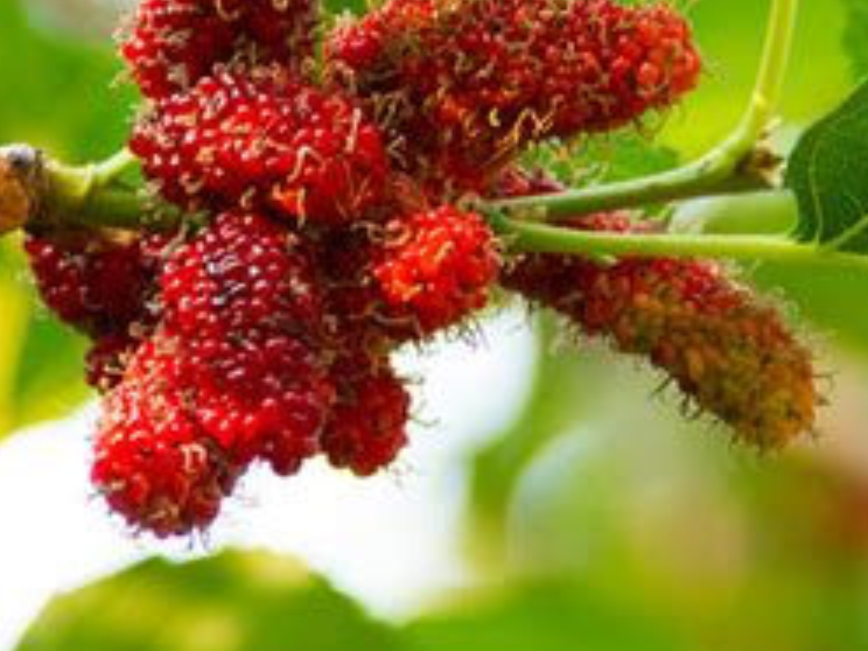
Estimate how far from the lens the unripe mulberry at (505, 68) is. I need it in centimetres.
Depth: 28.1cm.
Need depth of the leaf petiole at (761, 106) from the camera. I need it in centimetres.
That's 29.4cm.
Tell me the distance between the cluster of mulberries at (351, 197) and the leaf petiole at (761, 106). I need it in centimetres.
Close to 3.4cm.
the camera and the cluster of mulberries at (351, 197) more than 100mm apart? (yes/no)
yes
